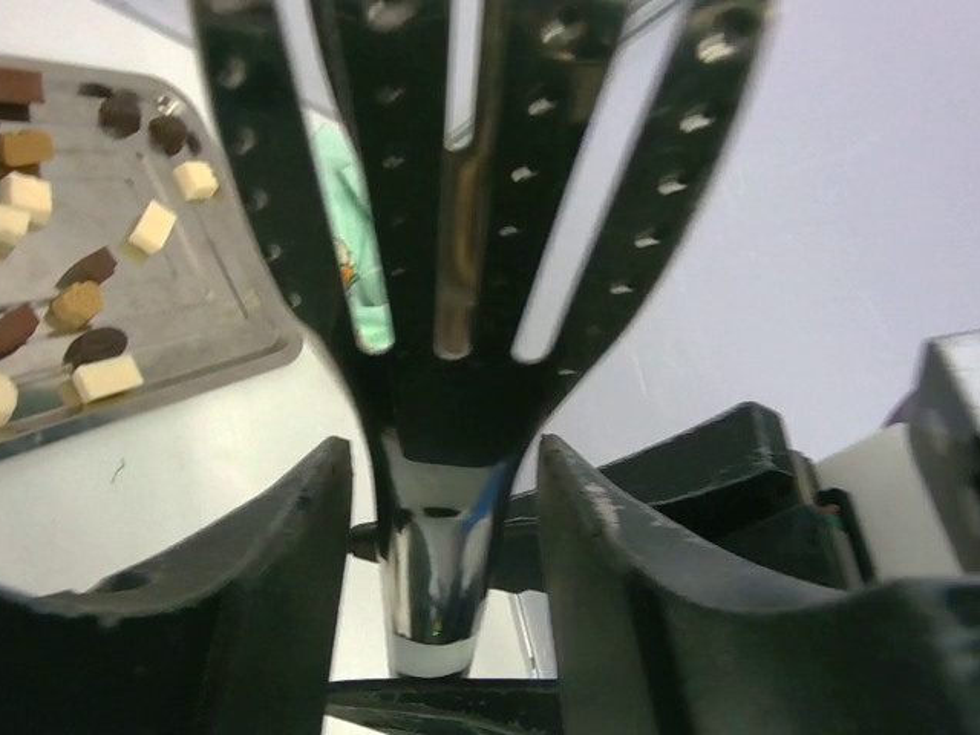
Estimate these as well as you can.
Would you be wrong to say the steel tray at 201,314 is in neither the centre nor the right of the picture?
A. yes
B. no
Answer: B.
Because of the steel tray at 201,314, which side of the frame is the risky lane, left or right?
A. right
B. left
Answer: B.
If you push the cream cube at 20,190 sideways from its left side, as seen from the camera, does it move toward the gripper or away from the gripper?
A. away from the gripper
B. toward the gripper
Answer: B.
